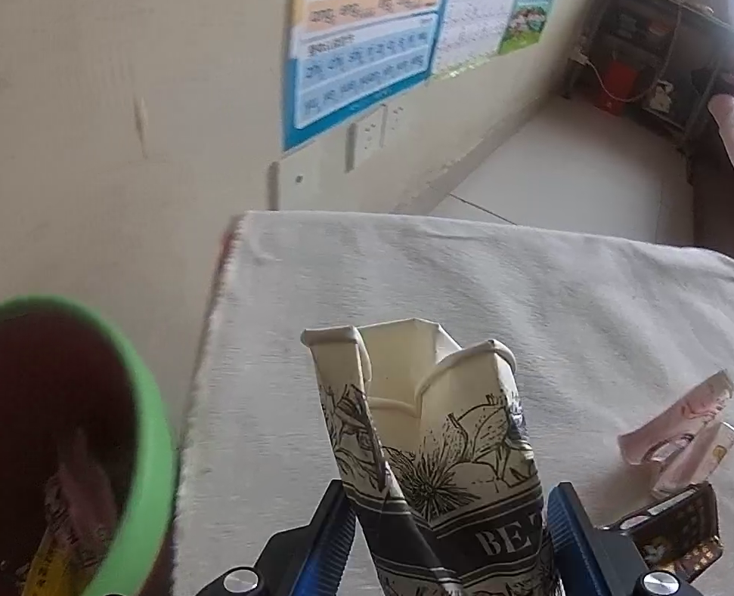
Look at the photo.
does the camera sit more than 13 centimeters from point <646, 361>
yes
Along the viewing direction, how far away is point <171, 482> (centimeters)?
21.7 centimeters
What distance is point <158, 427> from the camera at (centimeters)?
22.7 centimeters
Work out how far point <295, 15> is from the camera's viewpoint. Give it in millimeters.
446 millimeters
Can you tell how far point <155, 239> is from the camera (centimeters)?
44.1 centimeters
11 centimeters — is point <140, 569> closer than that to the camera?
no
